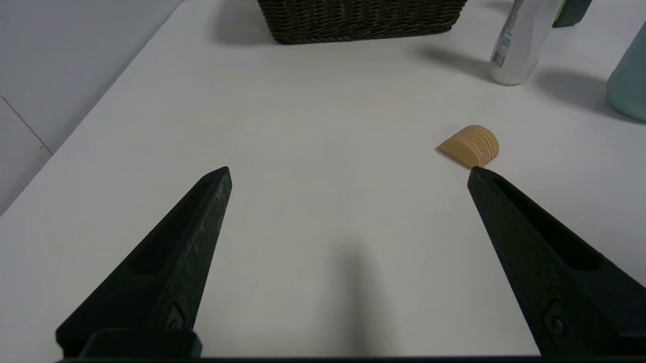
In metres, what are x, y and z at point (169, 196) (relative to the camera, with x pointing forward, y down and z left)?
(0.248, 0.013, 0.114)

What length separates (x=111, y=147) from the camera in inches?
11.37

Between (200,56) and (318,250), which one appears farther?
(200,56)

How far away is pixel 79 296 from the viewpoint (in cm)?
19.4

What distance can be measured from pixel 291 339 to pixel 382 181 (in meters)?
0.13

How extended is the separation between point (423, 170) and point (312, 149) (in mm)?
92

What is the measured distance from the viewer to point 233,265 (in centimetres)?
20.4

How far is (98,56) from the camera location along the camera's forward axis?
0.35 meters

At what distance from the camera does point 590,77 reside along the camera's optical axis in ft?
1.08

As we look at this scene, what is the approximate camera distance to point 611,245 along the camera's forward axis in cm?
20.1

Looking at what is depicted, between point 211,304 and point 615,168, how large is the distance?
0.993ft

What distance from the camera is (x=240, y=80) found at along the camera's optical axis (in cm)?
35.5

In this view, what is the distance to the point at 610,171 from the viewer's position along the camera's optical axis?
24.2 centimetres

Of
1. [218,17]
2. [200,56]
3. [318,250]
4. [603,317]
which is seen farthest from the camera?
[218,17]

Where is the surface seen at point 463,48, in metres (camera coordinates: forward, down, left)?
(0.383, -0.155, -0.170)

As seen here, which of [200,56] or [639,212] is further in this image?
[200,56]

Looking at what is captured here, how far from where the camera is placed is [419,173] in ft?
0.82

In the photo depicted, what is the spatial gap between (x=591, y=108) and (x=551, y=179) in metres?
0.11

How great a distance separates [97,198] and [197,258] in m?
0.21

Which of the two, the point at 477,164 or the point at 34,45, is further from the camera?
the point at 34,45

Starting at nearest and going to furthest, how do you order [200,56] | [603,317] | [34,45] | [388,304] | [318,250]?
1. [603,317]
2. [388,304]
3. [318,250]
4. [34,45]
5. [200,56]

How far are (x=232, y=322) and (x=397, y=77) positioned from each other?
28.2 centimetres

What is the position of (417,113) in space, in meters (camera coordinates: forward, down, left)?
(0.302, -0.061, -0.091)
